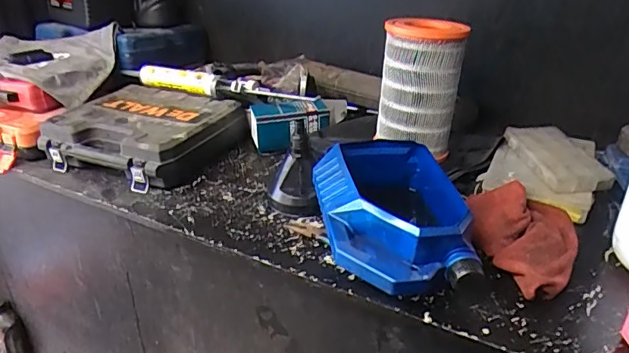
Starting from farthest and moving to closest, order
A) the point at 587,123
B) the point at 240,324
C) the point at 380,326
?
1. the point at 587,123
2. the point at 240,324
3. the point at 380,326

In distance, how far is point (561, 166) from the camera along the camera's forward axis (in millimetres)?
910

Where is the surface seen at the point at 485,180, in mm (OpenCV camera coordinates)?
(326, 8, 950)

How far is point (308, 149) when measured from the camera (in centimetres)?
89.5

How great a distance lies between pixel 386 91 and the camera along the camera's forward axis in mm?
1028

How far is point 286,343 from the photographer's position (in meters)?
0.917

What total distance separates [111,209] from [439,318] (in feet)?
2.032

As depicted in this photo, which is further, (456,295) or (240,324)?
(240,324)

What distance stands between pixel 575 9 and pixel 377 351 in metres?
0.819

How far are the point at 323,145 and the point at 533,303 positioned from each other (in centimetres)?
52.0

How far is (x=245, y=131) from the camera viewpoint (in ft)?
3.787

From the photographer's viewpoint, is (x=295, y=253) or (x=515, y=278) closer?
(x=515, y=278)

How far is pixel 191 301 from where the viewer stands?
3.303ft

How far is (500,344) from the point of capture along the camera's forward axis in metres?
0.638

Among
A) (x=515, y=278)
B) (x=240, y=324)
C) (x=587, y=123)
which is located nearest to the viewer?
(x=515, y=278)

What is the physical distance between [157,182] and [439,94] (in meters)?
0.579

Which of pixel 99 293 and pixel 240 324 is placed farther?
pixel 99 293

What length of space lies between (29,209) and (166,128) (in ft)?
1.247

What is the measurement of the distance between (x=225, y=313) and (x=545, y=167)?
0.663m

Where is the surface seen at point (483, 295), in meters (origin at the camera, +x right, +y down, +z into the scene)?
(0.242, 0.171, 0.714)

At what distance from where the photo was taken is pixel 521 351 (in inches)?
24.54

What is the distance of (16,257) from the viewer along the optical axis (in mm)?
1287

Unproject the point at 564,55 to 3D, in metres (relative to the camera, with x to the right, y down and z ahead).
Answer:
(0.550, -0.266, 1.096)
